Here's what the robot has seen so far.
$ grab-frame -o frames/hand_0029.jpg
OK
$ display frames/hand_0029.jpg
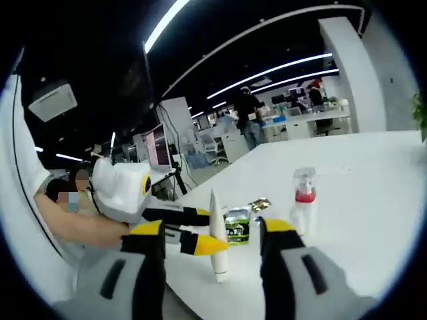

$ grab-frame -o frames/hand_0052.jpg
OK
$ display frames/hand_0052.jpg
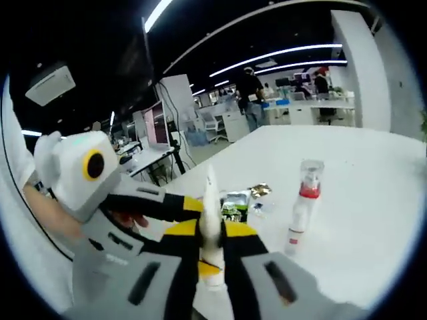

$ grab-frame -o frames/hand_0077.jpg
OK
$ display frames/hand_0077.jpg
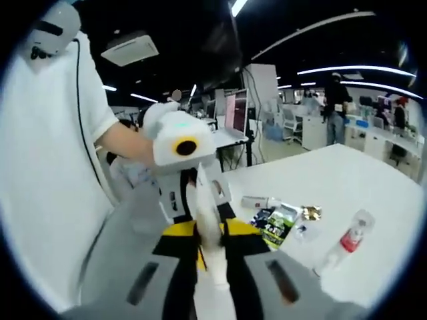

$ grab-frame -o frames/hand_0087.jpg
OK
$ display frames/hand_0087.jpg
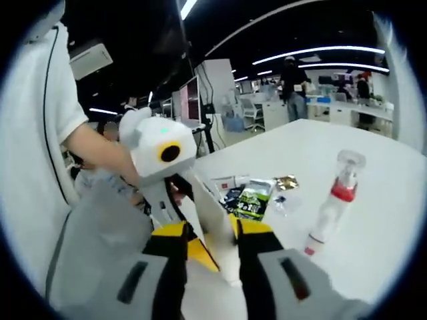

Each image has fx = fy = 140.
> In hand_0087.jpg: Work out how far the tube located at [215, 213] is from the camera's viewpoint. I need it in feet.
0.3
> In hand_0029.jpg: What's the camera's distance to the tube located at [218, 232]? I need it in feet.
0.6
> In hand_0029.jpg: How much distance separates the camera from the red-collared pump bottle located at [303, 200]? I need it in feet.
0.6
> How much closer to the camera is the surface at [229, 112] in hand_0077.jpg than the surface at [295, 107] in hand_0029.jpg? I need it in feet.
8.0
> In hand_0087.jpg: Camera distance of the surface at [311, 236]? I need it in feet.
0.4
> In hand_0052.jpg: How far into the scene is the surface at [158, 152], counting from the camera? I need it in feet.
2.2
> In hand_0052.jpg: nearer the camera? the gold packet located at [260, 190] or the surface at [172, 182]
gold packet located at [260, 190]
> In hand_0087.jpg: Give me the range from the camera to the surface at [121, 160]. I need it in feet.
0.6
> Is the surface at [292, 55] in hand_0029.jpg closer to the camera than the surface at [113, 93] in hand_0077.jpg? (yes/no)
yes
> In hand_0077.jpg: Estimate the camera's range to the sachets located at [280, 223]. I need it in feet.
1.0
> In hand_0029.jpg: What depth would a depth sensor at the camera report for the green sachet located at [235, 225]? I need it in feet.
1.2
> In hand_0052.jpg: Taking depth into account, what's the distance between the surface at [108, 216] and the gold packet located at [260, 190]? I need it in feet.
1.3
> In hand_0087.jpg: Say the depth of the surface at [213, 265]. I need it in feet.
0.4
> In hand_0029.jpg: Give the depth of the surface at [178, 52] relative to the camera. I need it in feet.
7.4
